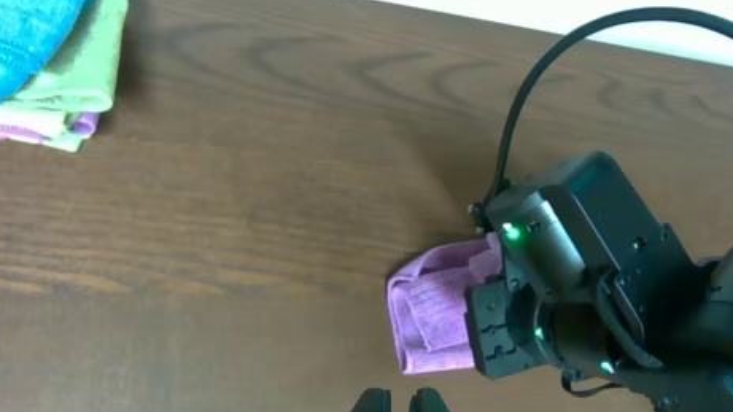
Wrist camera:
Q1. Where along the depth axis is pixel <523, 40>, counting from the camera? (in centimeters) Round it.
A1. 68

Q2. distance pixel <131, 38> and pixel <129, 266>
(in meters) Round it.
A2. 0.23

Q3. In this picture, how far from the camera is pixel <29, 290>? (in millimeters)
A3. 423

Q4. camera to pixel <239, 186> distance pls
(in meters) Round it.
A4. 0.50

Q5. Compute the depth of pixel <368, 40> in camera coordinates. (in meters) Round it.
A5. 0.61

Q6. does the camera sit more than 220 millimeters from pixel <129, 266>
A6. yes

